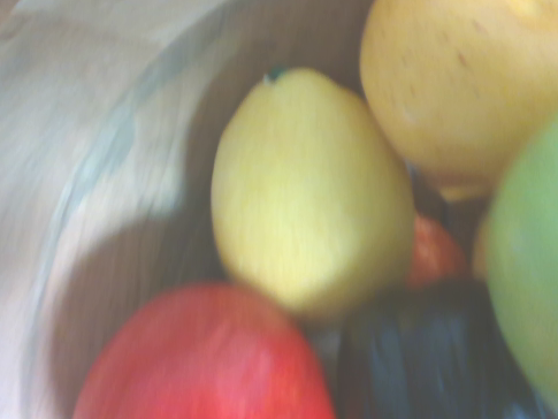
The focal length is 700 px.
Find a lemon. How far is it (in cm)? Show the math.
Position in the image: (311, 191)
Edges: (246, 96), (362, 299)
Apparent span = √((362 − 246)² + (299 − 96)²) = 234 px
True span ≈ 7.2 cm
Distance = focal length × true span / apparent span = 700 × 7.2 / 234 = 21.5 cm
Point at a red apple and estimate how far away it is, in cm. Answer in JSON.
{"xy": [206, 386], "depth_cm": 18.3}
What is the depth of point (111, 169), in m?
0.227
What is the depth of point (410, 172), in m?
0.221
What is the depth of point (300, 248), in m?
0.208
